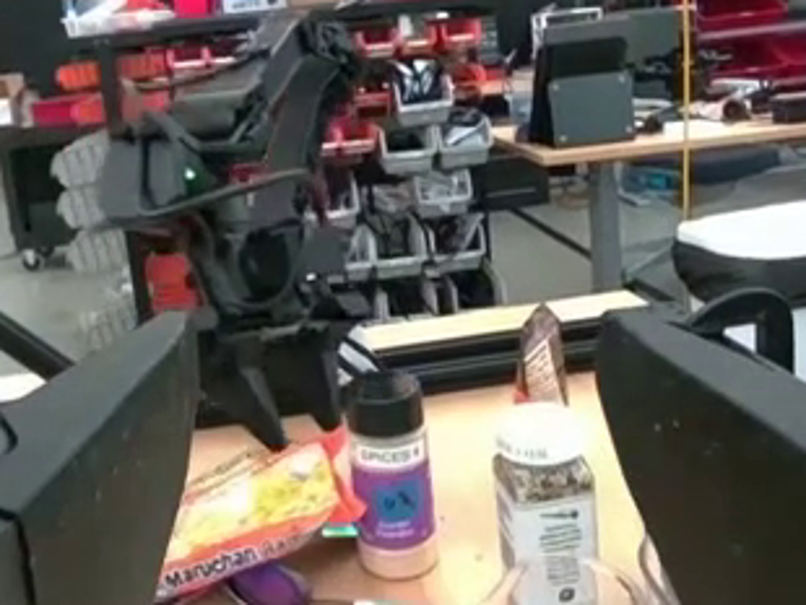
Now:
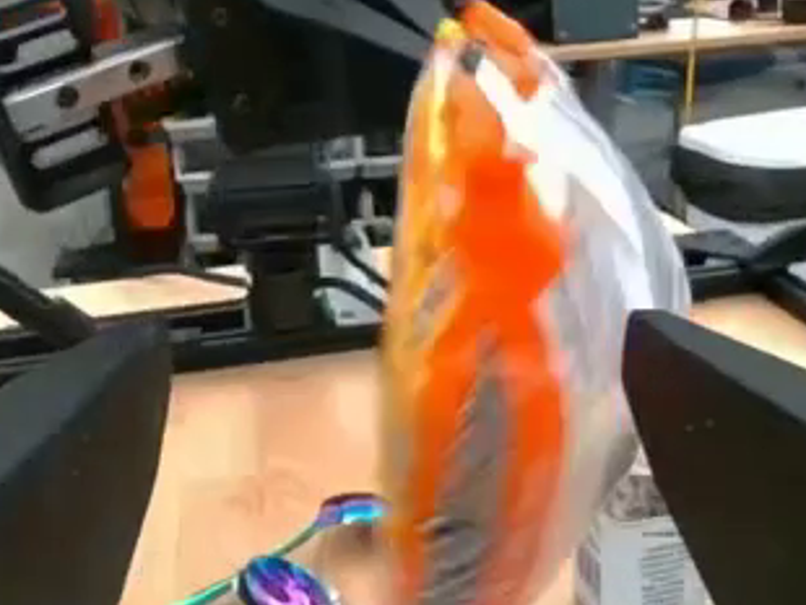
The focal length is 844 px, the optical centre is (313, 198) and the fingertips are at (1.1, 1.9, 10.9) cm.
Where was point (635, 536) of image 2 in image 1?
[534, 517]
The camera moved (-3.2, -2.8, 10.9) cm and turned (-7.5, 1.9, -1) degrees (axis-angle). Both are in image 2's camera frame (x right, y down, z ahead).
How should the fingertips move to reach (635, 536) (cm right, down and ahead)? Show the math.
In image 1: (534, 517)
Lens distortion: small
Without the rotation = (534, 517) rotated by (7.5, -1.9, 1) degrees = (492, 397)
Parallax in x = 492 − 635 = -143 px
Pixels from centre = 492 − 313 = 179 px
Depth = (focal length × move right − pixels from centre × move ahead) / parallax = (844 × (-3.2) − 179 × 10.9) / (-143) = (-2700.8 − 1951.1) / (-143) = -4651.9 / (-143) = 32.5 cm
Right of the camera = (x − centre x) × depth / focal length = (635 − 313) × 32.5 / 844 = 12.4 cm
Down from the camera = (y − centre y) × depth / focal length = (536 − 198) × 32.5 / 844 = 13.0 cm
From the fingertips = (right, down, depth) − fingertips = (12.4, 13.0, 32.5) − (1.1, 1.9, 10.9) = (11.3, 11.1, 21.6) cm
Would closing now pinch that exact spot? no
